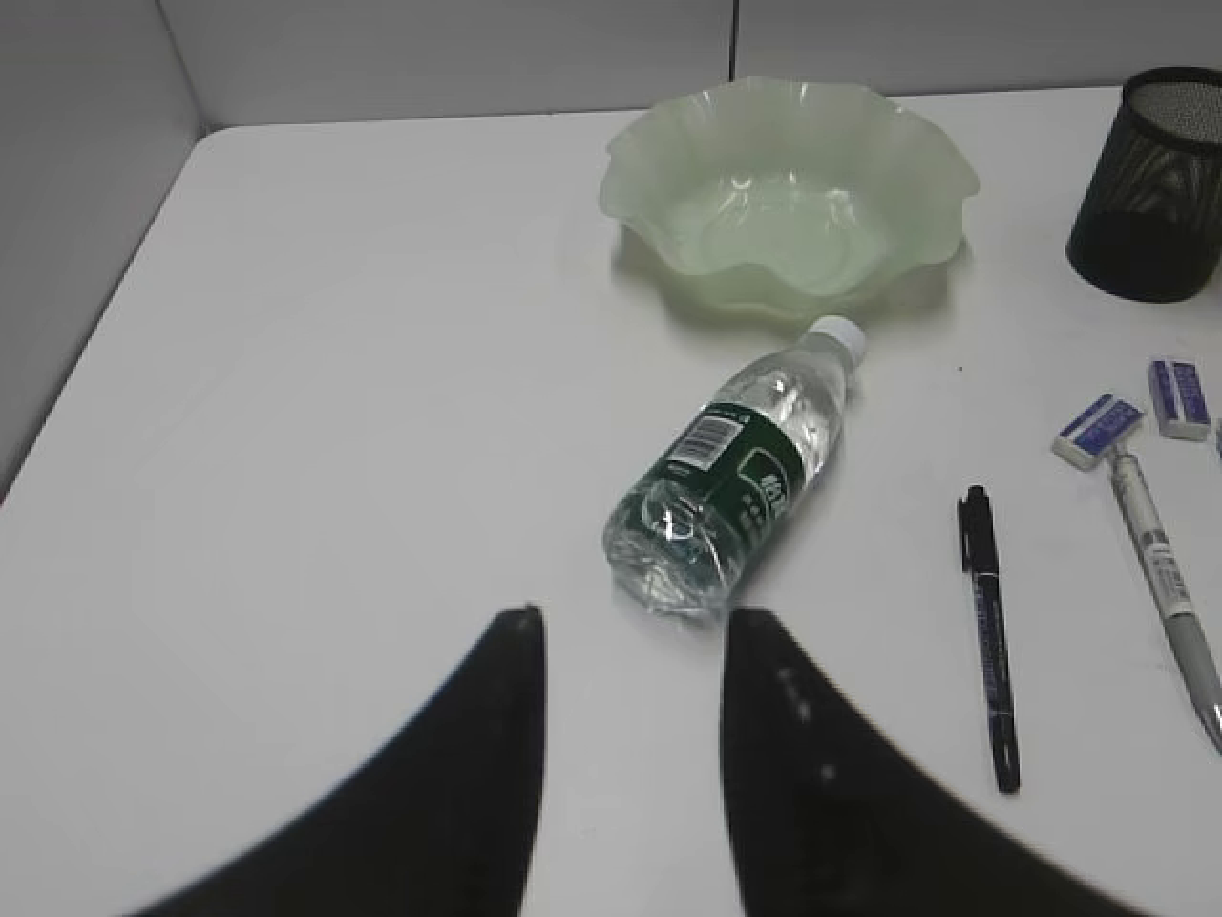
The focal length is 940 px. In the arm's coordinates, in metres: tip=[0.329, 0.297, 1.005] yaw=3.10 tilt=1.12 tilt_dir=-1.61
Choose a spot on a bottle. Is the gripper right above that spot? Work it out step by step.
Bottle: at (694, 524)
Going straight down, the gripper lands: below the image
Offset right in the image ~ 0.027 m
Offset up in the image ~ 0.167 m
Image right, in the arm's axes = (cos(yaw), sin(yaw)) = (cos(3.10), sin(3.10)) = (-0.999, 0.042)
Image up, in the arm's axes = (-sin(yaw), cos(yaw)) = (-0.042, -0.999)
Move = offset right * image right + offset up * image up = 0.027 * (-0.999, 0.042) + 0.167 * (-0.042, -0.999) = (-0.034, -0.166) m
Goal = tip + move = (0.329, 0.297) + (-0.034, -0.166) = (0.295, 0.131) m
Distance to move = sqrt((-0.034)**2 + (-0.166)**2) = 0.169 m
Lined up (within 0.02 m)? 0.169 >= 0.02, so no
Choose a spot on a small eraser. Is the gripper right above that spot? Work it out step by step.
Small eraser: at (1110, 419)
Going straight down, the gripper lands: below the image
Offset right in the image ~ 0.235 m
Offset up in the image ~ 0.260 m
Image right, in the arm's axes = (cos(yaw), sin(yaw)) = (cos(3.10), sin(3.10)) = (-0.999, 0.042)
Image up, in the arm's axes = (-sin(yaw), cos(yaw)) = (-0.042, -0.999)
Move = offset right * image right + offset up * image up = 0.235 * (-0.999, 0.042) + 0.260 * (-0.042, -0.999) = (-0.246, -0.250) m
Goal = tip + move = (0.329, 0.297) + (-0.246, -0.250) = (0.083, 0.047) m
Distance to move = sqrt((-0.246)**2 + (-0.250)**2) = 0.351 m
Lined up (within 0.02 m)? 0.351 >= 0.02, so no
